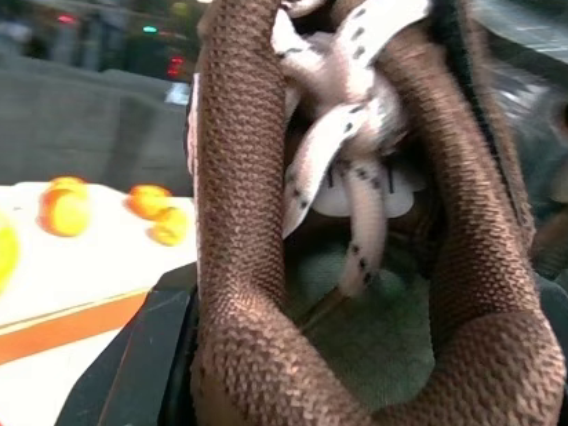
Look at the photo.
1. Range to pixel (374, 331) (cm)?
approximately 7.9 cm
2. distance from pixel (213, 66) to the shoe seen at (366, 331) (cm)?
approximately 4.3 cm
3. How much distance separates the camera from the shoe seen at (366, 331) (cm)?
approximately 8.0 cm
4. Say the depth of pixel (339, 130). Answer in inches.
approximately 2.9 in
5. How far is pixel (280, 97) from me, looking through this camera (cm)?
approximately 6.9 cm
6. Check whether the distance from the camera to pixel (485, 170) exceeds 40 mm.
yes
